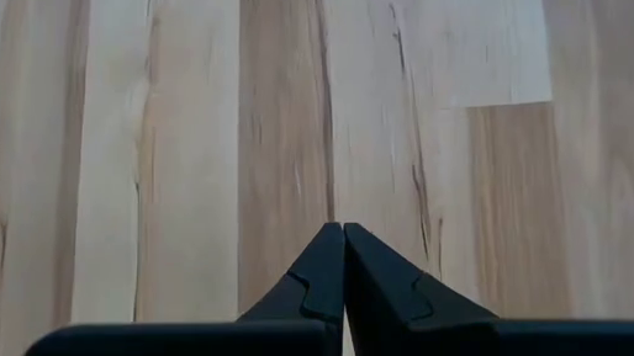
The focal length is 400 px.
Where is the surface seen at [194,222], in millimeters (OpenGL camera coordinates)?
(-56, -20, -183)

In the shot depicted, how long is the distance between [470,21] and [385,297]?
0.14 m

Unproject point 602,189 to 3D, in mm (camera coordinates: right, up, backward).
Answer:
(105, -4, -149)

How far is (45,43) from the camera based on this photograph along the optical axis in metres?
0.21

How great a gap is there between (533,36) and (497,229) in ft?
0.26

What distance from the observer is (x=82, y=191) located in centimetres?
19.8

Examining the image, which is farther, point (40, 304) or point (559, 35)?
point (40, 304)

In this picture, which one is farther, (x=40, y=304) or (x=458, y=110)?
(x=40, y=304)

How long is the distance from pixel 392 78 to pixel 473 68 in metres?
0.03

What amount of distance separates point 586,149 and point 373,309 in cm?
12.3

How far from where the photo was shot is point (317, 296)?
0.07m

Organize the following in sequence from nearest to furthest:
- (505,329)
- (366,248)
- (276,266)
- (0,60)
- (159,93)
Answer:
(505,329) < (366,248) < (276,266) < (159,93) < (0,60)

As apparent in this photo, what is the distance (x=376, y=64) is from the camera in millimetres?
172

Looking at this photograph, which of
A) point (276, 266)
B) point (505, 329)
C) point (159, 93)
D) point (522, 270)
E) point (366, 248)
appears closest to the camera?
point (505, 329)

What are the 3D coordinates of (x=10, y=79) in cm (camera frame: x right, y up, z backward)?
(-17.1, 5.5, -21.7)

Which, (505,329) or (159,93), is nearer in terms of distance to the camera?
(505,329)

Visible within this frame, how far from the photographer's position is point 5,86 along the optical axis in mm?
217

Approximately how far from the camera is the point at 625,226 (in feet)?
0.48

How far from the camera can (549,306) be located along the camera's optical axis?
0.15 meters

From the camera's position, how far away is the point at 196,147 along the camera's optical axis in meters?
0.19

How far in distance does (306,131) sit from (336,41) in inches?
1.68

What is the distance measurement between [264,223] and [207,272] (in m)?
0.03

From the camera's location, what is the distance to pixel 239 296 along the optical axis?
17.4cm
